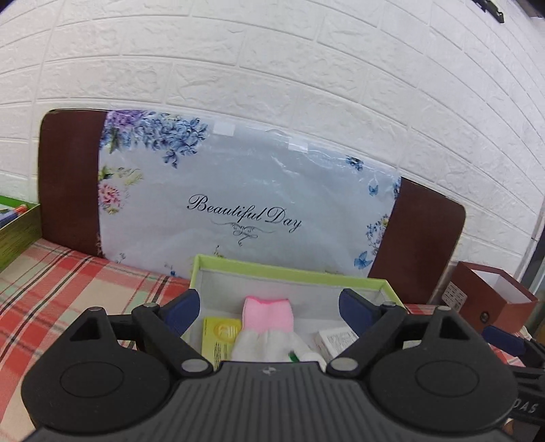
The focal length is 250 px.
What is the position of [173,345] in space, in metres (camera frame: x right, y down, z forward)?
(-0.029, 0.036, 0.068)

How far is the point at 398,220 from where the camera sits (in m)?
0.401

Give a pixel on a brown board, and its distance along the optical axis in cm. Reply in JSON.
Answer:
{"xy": [68, 177], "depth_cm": 32.0}

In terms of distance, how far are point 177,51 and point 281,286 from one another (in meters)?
0.373

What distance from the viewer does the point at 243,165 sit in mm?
344

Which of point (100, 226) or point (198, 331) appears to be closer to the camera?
point (198, 331)

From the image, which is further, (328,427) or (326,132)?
(326,132)

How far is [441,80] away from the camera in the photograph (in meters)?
0.325

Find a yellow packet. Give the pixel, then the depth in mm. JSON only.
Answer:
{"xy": [219, 334], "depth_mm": 277}

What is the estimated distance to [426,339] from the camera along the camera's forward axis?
64mm

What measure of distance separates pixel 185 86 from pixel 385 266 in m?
0.453

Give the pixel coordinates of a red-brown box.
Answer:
(491, 295)

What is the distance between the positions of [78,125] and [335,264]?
49.0cm

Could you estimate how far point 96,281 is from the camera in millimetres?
319

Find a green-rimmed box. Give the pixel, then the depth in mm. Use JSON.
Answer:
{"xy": [290, 272], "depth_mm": 320}

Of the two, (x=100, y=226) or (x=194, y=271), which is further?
(x=100, y=226)

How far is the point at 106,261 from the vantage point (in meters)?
0.370

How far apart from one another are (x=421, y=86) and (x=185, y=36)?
1.301 ft

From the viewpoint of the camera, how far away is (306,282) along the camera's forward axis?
0.330 meters

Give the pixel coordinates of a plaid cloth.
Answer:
(51, 282)

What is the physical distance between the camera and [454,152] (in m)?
0.381

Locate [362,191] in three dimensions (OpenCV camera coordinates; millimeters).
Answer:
(145, -59, 374)

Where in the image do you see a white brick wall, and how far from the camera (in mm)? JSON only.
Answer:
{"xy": [272, 68], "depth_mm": 314}
